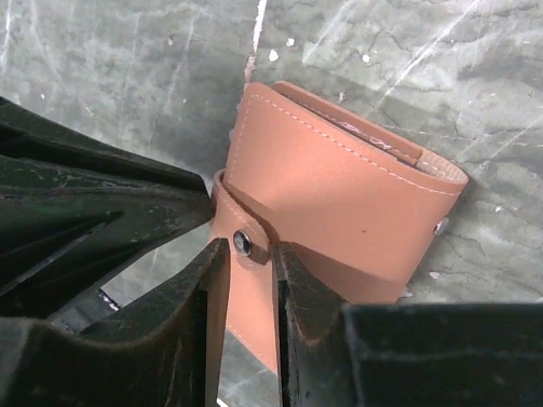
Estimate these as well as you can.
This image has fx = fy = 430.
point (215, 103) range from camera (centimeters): 17.6
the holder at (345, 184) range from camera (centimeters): 12.9
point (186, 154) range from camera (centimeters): 19.7
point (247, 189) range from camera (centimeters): 15.4
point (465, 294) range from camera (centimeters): 14.0
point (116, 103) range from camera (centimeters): 21.5
